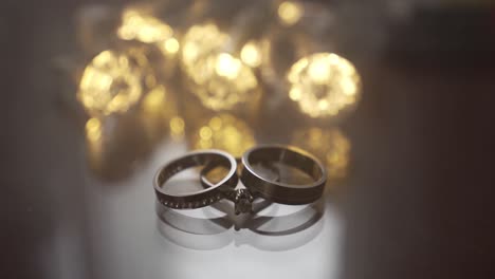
At full length, the wedding ring located at (x=202, y=193) measures close to 2 cm.
